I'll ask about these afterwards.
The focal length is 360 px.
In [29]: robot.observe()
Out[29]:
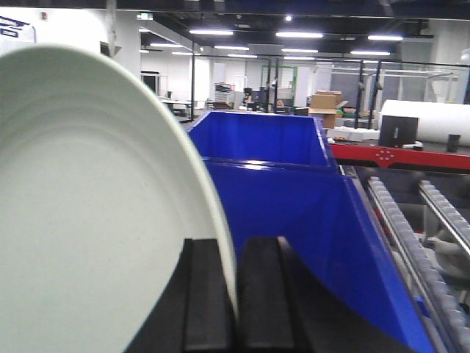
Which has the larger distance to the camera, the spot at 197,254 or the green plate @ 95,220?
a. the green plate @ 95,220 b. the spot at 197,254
a.
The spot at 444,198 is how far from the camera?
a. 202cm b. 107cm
b.
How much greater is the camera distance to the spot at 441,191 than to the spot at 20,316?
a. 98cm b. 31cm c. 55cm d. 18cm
a.
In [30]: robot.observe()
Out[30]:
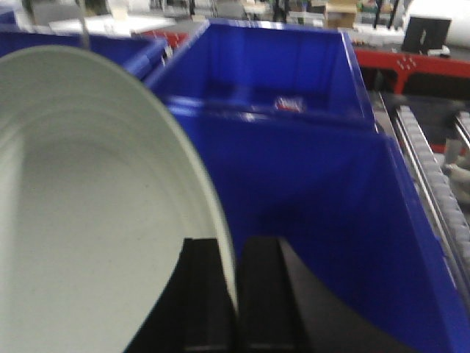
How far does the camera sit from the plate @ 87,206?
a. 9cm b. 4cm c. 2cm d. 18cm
d.
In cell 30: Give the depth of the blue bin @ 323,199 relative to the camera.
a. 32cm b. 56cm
b.
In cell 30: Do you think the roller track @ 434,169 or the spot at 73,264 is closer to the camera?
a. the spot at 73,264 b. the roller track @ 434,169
a.
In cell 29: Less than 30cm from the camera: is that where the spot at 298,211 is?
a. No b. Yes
a.
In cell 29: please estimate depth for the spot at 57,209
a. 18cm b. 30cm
a.
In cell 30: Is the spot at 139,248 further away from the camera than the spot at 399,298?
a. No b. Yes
a.
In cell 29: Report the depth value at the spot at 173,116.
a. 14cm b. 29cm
a.
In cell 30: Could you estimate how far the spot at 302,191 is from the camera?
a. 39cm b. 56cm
b.
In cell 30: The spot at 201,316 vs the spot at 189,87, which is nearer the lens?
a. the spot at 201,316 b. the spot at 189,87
a.
